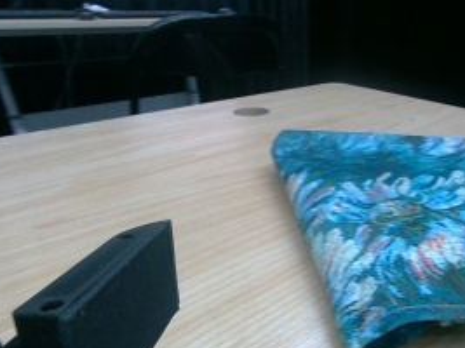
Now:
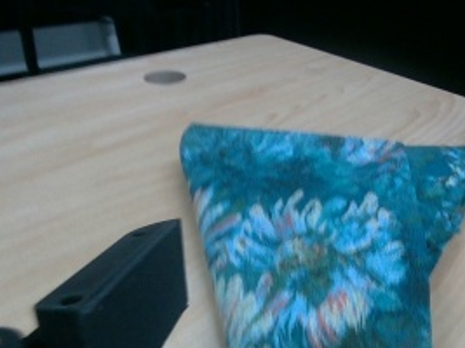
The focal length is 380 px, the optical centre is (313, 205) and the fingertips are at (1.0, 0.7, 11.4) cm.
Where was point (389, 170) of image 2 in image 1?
out of view
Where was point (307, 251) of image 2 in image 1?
[401, 209]
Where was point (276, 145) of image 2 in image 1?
[360, 143]
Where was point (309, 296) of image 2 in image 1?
[407, 238]
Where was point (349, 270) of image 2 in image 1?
[444, 220]
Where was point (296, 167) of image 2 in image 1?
[382, 158]
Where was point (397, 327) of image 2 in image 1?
out of view
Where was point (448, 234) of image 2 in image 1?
out of view
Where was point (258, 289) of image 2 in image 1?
[357, 236]
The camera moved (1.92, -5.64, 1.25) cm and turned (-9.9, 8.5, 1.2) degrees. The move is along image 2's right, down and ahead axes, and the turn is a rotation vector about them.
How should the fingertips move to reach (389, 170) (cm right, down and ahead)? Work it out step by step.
In image 1: out of view, so can't triangulate
Depth ≈ 23.9 cm
Right of the camera = (x - centre x) * depth / focal length = (389 - 313) * 23.9 / 380 = 4.8 cm
Down from the camera = (y - centre y) * depth / focal length = (170 - 205) * 23.9 / 380 = -2.2 cm
Offset = (right, down, depth) - fingertips = (4.8, -2.2, 23.9) - (1.0, 0.7, 11.4) = (3.8, -2.9, 12.5) cm
Would the fingertips close on that exact spot? no
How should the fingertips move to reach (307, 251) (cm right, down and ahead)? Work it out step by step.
In image 1: (401, 209)
Lens distortion: small
With the camera's turn undone = (401, 209) rotated by (9.9, -8.5, -1.2) degrees = (343, 142)
Disparity in y = 142 - 251 = -109 px
Pixels from centre = 142 - 205 = -63 px
Depth = (focal length * move down - pixels from centre * move ahead) / disparity = (380 * (-5.64) - (-63) * 1.25) / (-109) = (-2143.2 - (-78.75)) / (-109) = -2064.45 / (-109) = 18.9 cm
Right of the camera = (x - centre x) * depth / focal length = (307 - 313) * 18.9 / 380 = -0.3 cm
Down from the camera = (y - centre y) * depth / focal length = (251 - 205) * 18.9 / 380 = 2.3 cm
Offset = (right, down, depth) - fingertips = (-0.3, 2.3, 18.9) - (1.0, 0.7, 11.4) = (-1.3, 1.6, 7.5) cm
Would the fingertips close on that exact spot? no
